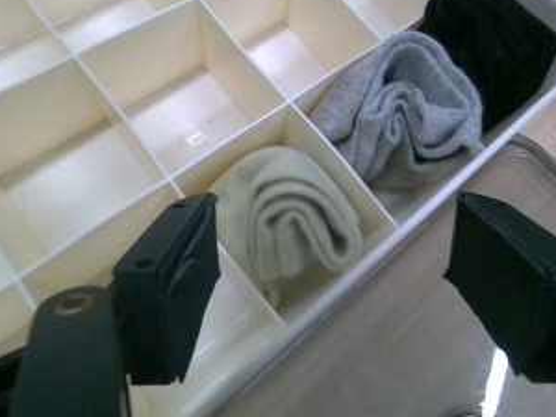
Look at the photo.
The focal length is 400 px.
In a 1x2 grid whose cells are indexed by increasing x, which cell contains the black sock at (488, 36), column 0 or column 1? column 1
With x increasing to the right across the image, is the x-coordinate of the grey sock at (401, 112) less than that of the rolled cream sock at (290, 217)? no
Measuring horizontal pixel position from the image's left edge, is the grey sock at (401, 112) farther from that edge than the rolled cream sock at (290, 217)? yes
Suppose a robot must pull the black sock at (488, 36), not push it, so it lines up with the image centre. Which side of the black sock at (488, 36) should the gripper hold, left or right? left
